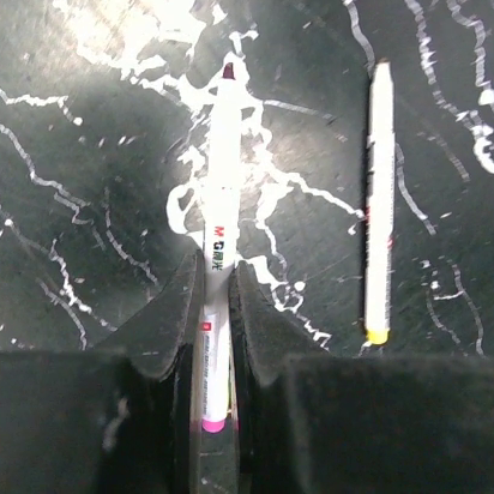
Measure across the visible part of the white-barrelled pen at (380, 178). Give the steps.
Actual size ≈ 12.9 cm
Opposite edges: (377, 343), (383, 61)
Size in pixels = √((383 - 377)² + (343 - 61)²) = 282 px
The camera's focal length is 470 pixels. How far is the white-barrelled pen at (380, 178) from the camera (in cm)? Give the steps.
Distance = focal length × actual size / size in pixels = 470 × 12.9 / 282 = 21.5 cm
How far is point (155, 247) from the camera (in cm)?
19.7
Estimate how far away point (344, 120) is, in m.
0.202
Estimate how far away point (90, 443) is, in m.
0.030
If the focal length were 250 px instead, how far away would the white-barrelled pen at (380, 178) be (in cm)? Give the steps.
Distance = focal length × actual size / size in pixels = 250 × 12.9 / 282 = 11.4 cm
